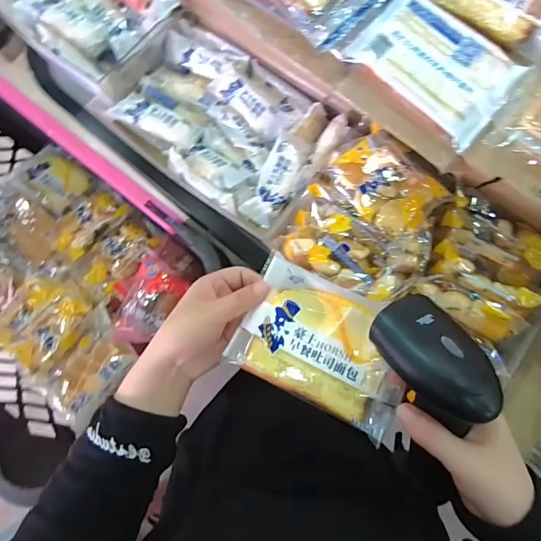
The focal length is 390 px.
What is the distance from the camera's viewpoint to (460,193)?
438 millimetres

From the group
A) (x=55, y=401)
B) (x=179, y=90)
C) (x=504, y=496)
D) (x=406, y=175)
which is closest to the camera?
(x=504, y=496)

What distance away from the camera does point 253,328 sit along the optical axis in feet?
1.137

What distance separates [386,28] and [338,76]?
62mm

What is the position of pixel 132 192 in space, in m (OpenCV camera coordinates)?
(-0.191, -0.113, 0.554)

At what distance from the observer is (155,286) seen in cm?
60.2

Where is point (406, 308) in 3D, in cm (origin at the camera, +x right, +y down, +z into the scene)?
(10.0, 2.6, 28.8)

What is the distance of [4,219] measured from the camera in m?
0.737

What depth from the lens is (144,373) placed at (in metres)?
0.338

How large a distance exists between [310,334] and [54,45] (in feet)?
1.691

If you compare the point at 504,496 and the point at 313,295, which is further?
the point at 313,295

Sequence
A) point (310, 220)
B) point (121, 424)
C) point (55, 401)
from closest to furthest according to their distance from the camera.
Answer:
point (121, 424), point (310, 220), point (55, 401)

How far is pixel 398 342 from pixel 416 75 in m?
0.239

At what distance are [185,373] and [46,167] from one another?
1.929 feet

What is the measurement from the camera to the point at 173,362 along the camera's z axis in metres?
0.340

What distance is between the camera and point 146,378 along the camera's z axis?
1.110 feet

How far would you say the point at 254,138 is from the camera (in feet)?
1.682

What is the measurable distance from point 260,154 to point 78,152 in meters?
0.268

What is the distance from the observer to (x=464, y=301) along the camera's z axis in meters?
0.431

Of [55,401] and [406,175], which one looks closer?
[406,175]

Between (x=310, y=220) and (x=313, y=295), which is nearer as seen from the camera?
(x=313, y=295)

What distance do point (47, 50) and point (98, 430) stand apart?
491 mm

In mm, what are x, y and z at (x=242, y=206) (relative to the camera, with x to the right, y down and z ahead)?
(-35, -85, 501)
